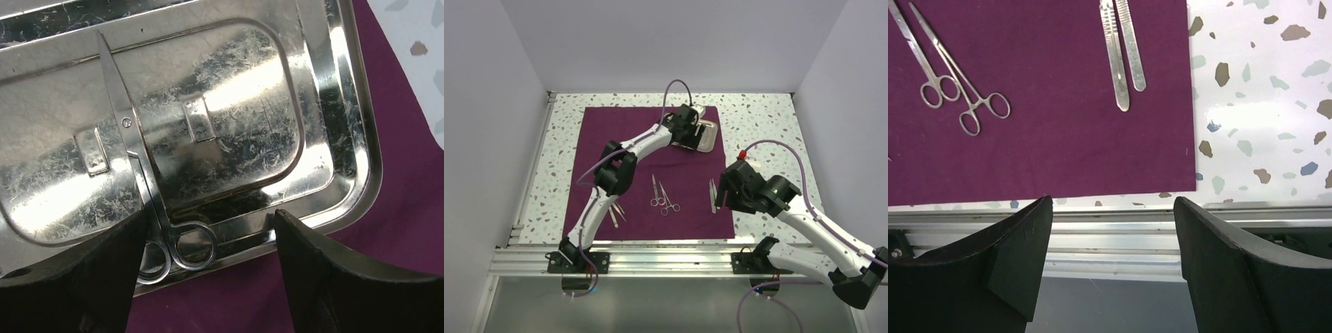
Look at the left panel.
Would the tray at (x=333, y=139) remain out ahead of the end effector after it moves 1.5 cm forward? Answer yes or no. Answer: Yes.
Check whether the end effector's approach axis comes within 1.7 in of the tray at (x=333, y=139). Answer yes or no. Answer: No.
